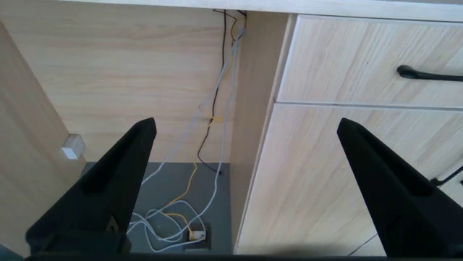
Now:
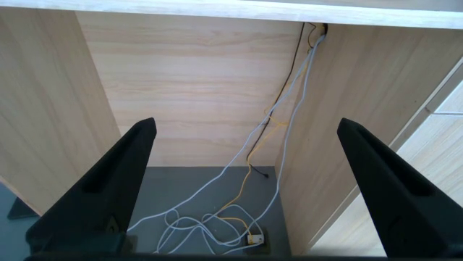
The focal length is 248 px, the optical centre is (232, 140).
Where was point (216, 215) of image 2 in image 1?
[161, 211]
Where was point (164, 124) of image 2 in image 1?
[108, 119]
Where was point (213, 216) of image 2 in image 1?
[157, 212]
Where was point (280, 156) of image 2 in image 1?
[231, 153]
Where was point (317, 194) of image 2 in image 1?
[240, 190]
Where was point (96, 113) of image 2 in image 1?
[28, 105]
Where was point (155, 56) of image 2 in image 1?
[83, 49]
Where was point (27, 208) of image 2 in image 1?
out of view
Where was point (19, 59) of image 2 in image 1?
out of view
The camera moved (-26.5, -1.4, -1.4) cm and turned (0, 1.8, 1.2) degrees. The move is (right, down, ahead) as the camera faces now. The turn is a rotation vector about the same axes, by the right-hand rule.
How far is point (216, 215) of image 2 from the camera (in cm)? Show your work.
Match in image 1: (161, 211)
Lens distortion: small
With the camera's turn undone = (161, 211) rotated by (0, -1.8, -1.2) degrees = (154, 213)
Disparity in x = 154 - 216 = -62 px
Pixels from centre = 154 - 232 = -78 px
Depth = (focal length × move right - pixels from centre × move ahead) / disparity = (248 × (-26.5) - (-78) × (-1.4)) / (-62) = (-6572 - 109.2) / (-62) = -6681.2 / (-62) = 107.8 cm
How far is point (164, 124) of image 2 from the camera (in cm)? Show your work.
Match in image 1: (108, 119)
Lens distortion: small
With the camera's turn undone = (108, 119) rotated by (0, -1.8, -1.2) degrees = (98, 121)
Disparity in x = 98 - 164 = -66 px
Pixels from centre = 98 - 232 = -134 px
Depth = (focal length × move right - pixels from centre × move ahead) / disparity = (248 × (-26.5) - (-134) × (-1.4)) / (-66) = (-6572 - 187.6) / (-66) = -6759.6 / (-66) = 102.4 cm
